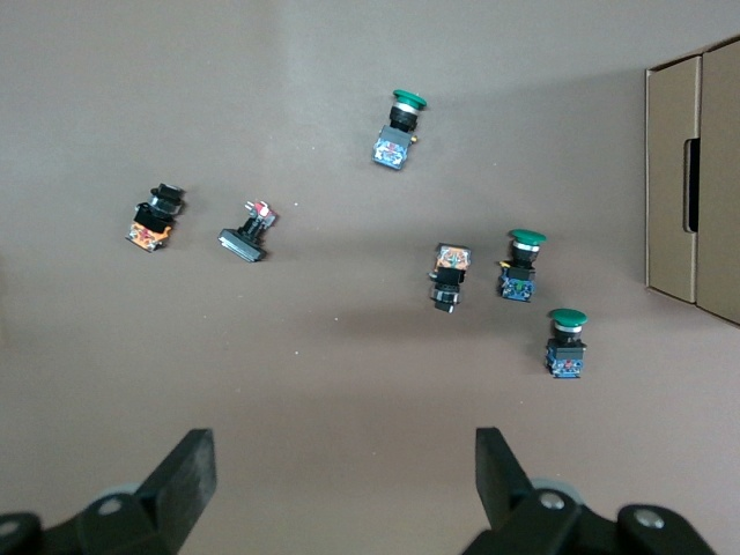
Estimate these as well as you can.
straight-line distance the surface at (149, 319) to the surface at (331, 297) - 23.1 centimeters.
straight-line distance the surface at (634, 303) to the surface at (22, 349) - 76.7 centimeters.
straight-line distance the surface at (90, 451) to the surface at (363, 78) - 59.9 centimeters.
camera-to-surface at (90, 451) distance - 60.2 centimeters.
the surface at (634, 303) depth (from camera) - 52.9 centimeters.
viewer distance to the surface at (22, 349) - 57.1 centimeters.
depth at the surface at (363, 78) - 48.4 centimeters.
